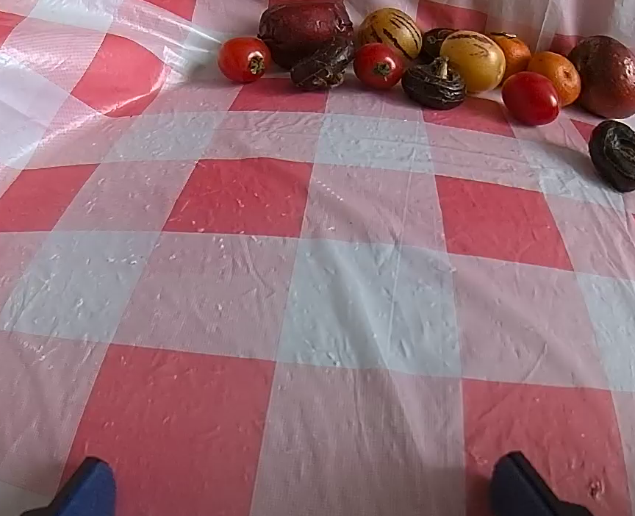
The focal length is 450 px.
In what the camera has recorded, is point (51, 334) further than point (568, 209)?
No

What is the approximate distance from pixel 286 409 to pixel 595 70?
312mm

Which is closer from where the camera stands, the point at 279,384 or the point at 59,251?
the point at 279,384

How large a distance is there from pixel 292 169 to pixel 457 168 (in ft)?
0.26

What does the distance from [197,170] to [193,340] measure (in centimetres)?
10.0

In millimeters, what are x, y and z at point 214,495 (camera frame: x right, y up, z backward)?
(-27, -60, -102)

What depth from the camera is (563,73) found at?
0.27 meters

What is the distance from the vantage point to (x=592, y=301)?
154 mm

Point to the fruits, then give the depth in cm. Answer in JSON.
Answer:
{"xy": [443, 62], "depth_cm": 25.5}

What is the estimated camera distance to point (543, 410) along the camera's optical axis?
0.396ft

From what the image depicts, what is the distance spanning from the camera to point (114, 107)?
0.26m

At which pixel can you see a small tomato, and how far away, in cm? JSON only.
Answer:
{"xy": [242, 59], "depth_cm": 26.9}

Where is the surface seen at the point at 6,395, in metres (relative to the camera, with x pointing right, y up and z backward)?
(-0.104, -0.041, -0.119)

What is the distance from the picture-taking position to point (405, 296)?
0.499ft

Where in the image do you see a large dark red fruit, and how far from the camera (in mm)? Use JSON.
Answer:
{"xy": [305, 30], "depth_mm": 272}

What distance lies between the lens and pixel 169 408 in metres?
0.12

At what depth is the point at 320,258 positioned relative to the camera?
16.5cm

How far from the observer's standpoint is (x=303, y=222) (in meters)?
0.18

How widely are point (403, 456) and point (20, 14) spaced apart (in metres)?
0.31

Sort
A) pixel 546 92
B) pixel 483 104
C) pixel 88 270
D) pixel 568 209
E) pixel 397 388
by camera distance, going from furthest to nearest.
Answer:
pixel 483 104 > pixel 546 92 > pixel 568 209 > pixel 88 270 > pixel 397 388
